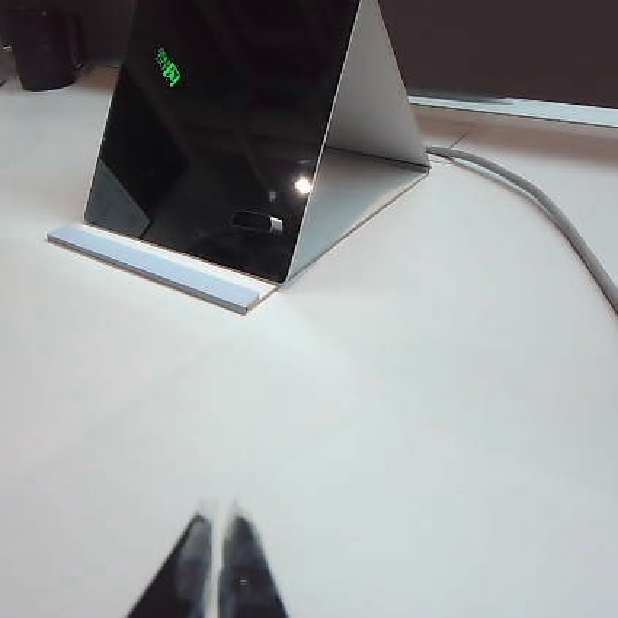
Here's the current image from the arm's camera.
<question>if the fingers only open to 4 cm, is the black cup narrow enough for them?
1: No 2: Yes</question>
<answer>1</answer>
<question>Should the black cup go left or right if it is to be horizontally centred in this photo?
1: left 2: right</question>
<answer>2</answer>
